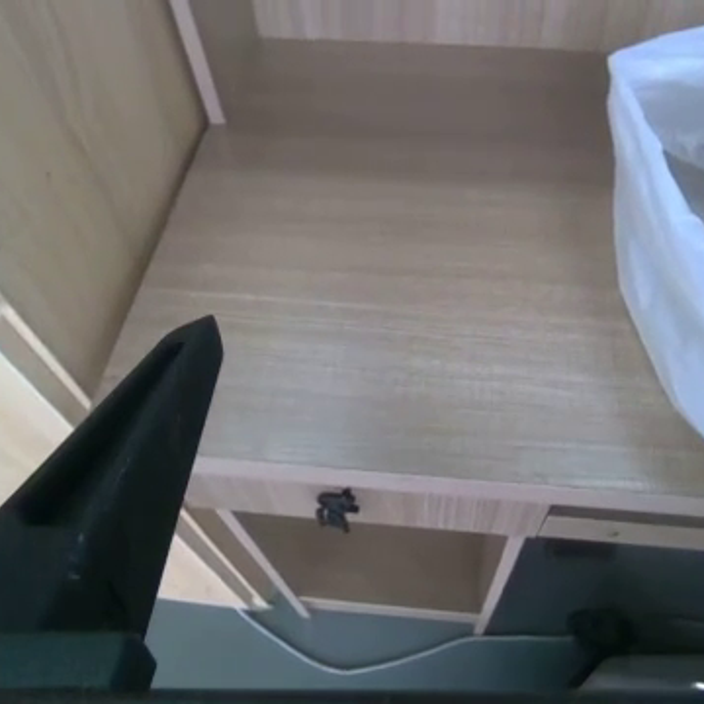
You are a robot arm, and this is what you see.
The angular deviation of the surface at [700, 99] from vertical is 13°.
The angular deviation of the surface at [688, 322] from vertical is 1°.
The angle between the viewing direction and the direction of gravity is 34°.
